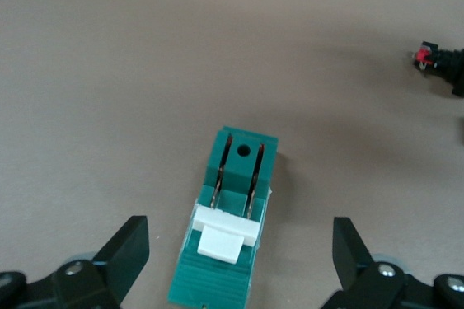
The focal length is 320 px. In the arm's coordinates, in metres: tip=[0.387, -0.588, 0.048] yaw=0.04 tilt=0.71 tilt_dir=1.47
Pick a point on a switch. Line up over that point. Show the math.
Switch: at (229, 243)
Where the gripper would land: (239, 241)
Error right in the picture ≈ -0.005 m
Error up in the picture ≈ -0.001 m
Picture right, in the arm's axes = (cos(yaw), sin(yaw)) = (cos(0.04), sin(0.04)) = (0.999, 0.040)
Picture up, in the arm's axes = (-sin(yaw), cos(yaw)) = (-0.040, 0.999)
Move = error right × picture right + error up × picture up = -0.005 × (0.999, 0.040) + (-0.001) × (-0.040, 0.999) = (-0.005, -0.001) m
Target = tip + move = (0.387, -0.588) + (-0.005, -0.001) = (0.382, -0.589) m
Length of the move = √((-0.005)² + (-0.001)²) = 0.005 m
Lined up before moving (within 0.02 m)? 0.005 < 0.02, so yes
